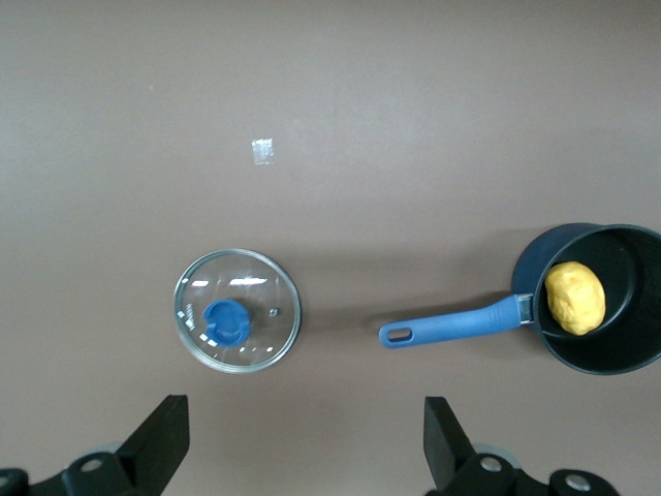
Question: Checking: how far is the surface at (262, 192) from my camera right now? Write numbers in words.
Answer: Fifty-one centimetres

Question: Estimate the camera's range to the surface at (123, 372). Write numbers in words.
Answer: Fifty-six centimetres

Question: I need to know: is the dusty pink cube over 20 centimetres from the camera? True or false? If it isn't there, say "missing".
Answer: missing

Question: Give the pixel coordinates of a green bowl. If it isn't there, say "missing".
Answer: missing

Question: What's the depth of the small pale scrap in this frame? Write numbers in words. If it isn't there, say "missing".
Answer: Fifty centimetres

